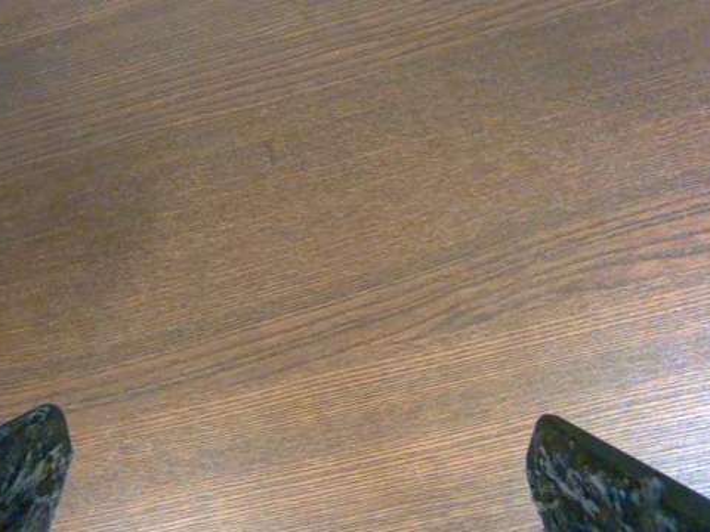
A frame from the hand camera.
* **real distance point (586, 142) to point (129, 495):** 34.3 cm.
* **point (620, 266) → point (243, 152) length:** 23.4 cm.
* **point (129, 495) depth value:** 27.0 cm.
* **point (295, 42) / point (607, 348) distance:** 26.7 cm.
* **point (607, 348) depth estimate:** 27.8 cm.
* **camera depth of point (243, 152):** 30.5 cm.
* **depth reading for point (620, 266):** 28.5 cm.
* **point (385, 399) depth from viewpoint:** 27.6 cm.
